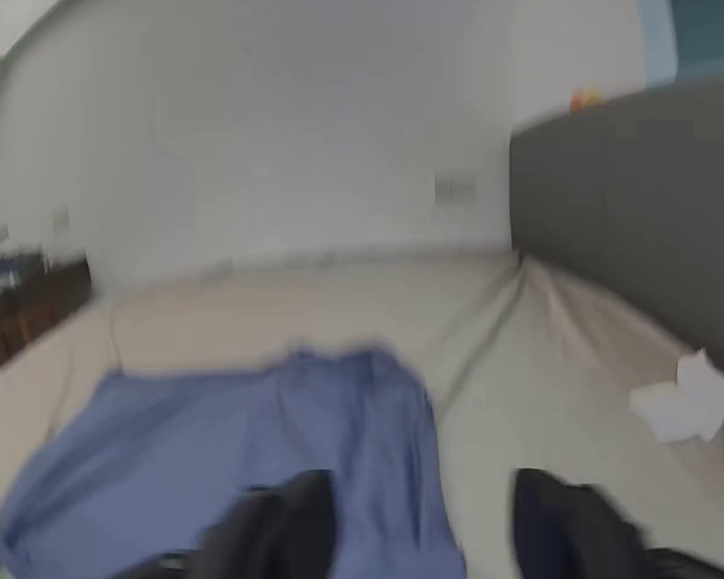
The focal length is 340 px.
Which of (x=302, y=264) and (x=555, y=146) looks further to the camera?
(x=302, y=264)

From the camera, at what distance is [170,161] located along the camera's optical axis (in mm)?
1414

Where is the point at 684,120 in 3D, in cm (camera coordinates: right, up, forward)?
(51.5, 31.7, 35.1)

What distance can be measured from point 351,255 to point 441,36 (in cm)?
107.1

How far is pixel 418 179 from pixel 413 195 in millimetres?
74

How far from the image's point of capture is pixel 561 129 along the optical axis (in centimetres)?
78.2

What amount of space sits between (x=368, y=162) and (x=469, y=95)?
1.752 feet

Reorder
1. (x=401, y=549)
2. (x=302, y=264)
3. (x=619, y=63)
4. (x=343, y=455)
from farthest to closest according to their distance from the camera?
(x=302, y=264) > (x=619, y=63) > (x=343, y=455) > (x=401, y=549)

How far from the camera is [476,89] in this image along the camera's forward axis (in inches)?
50.44

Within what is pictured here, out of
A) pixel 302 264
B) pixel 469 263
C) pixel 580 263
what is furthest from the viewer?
pixel 302 264

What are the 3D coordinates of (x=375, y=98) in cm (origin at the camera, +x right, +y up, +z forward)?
(2.7, 81.8, 132.4)

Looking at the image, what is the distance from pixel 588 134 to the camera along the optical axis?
659mm

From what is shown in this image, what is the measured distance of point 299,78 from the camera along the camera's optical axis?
4.280ft

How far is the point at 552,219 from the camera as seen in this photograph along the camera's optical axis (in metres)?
0.925

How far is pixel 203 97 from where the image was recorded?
1.327 m

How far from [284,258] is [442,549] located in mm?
1418

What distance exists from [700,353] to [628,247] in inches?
11.77

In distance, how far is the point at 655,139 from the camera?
0.433 m

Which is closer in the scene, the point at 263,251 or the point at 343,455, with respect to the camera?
the point at 343,455

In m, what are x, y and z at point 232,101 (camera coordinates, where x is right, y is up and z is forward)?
(-0.605, 0.840, 1.335)

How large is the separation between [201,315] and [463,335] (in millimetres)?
782

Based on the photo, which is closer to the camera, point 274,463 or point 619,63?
point 274,463

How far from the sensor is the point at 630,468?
246 millimetres
